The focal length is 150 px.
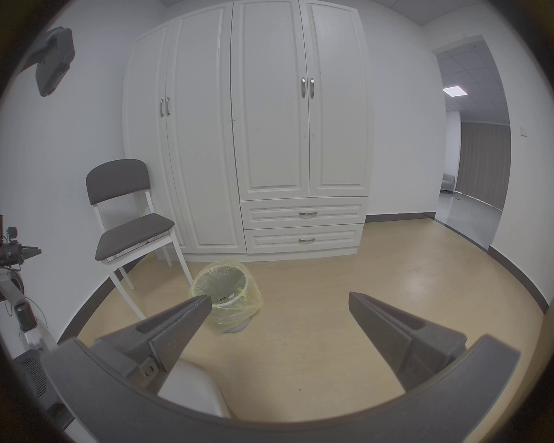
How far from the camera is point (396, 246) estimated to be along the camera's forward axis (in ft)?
3.548

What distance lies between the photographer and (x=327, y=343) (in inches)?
19.42

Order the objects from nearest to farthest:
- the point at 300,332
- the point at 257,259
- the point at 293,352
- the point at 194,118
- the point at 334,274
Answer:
the point at 293,352
the point at 300,332
the point at 194,118
the point at 334,274
the point at 257,259

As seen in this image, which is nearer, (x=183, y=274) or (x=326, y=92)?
(x=326, y=92)

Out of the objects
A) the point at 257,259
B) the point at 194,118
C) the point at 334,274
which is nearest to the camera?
the point at 194,118

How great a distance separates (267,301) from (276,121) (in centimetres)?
92.6

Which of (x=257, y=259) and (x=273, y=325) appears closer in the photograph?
(x=273, y=325)

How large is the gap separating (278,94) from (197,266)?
1.191 metres

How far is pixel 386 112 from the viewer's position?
41.60 inches

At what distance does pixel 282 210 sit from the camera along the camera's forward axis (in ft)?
2.873

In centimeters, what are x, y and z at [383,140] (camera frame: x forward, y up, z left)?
(117.7, 81.1, -106.4)

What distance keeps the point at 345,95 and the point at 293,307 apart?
1145 millimetres

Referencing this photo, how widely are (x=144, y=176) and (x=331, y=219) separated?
119.8cm

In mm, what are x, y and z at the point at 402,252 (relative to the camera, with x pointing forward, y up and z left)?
(995, -253, -1038)

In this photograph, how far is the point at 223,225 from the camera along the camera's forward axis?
90.8cm

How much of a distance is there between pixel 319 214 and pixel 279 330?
66.4 centimetres

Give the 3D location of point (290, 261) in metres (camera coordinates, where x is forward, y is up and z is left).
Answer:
(1.027, -0.277, -0.098)

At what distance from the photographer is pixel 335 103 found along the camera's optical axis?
0.638m

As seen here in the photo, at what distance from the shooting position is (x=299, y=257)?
1.027 metres

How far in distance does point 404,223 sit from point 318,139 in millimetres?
1590

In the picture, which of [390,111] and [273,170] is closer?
[273,170]

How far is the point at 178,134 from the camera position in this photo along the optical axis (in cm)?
67.2

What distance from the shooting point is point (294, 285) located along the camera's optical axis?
0.820 m
